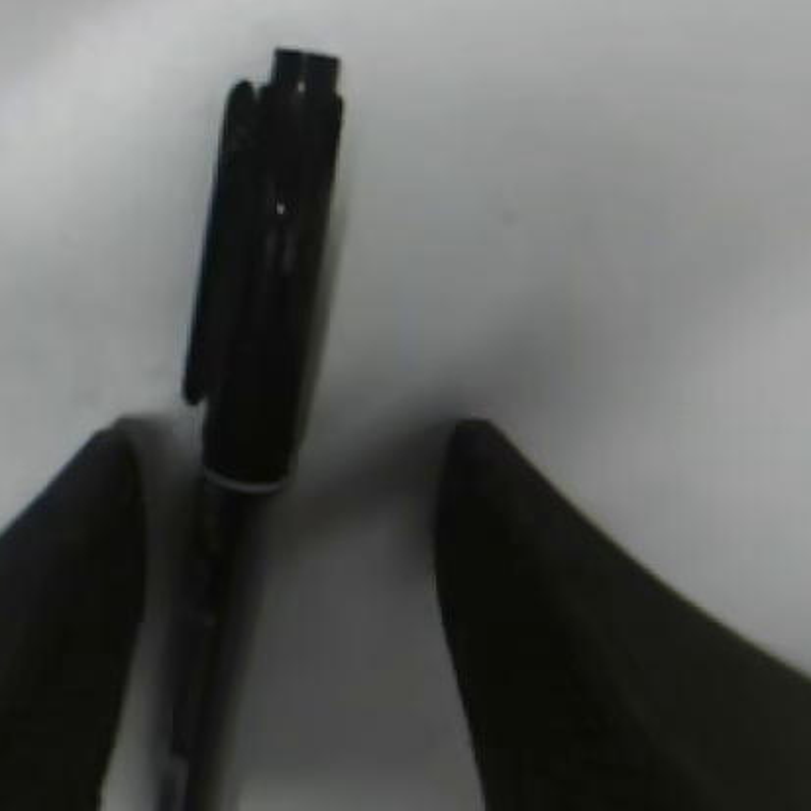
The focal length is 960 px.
Aiming the end effector at the pen located at (270, 260) requires, in the camera image, a move up.
The image puts the pen located at (270, 260) at a depth of 4 in.
